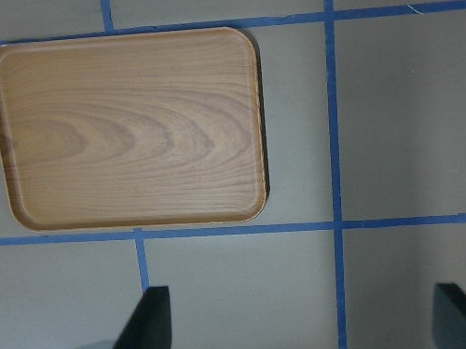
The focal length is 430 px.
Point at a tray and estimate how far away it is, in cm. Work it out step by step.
Location: (123, 129)
Endpoints: (119, 36), (133, 224)
Span in the image = √((133 − 119)² + (224 − 36)²) = 189 px
Real span ≈ 22.3 cm
Distance = focal length × real span / span in the image = 430 × 22.3 / 189 = 50.7 cm
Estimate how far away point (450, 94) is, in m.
0.477
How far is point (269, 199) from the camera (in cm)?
51.4
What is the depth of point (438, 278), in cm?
52.4
